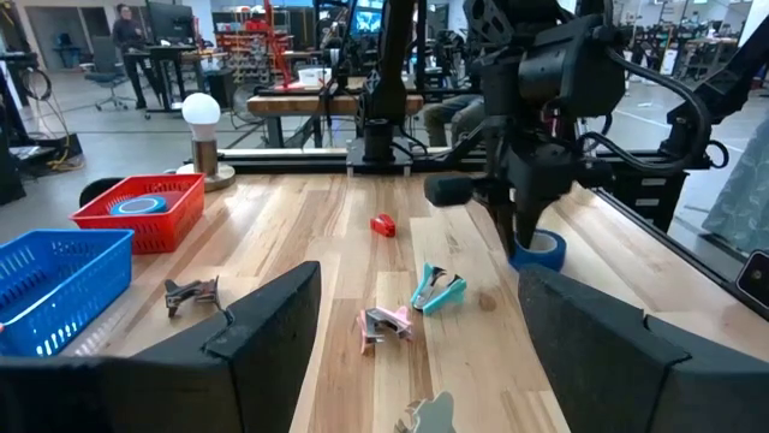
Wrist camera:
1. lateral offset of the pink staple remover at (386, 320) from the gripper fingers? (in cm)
1.2 cm left
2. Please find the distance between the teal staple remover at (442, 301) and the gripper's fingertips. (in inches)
about 10.8 in
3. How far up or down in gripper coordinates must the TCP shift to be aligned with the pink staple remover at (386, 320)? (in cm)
14.3 cm down
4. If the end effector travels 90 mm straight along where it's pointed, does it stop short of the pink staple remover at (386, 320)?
yes
